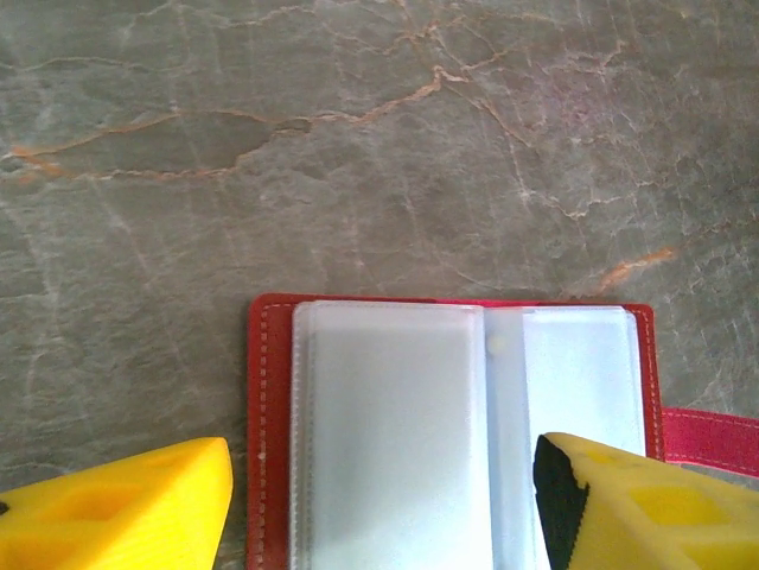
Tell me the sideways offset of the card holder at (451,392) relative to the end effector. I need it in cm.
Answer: 2.0 cm right
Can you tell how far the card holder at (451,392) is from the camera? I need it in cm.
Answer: roughly 13.3 cm
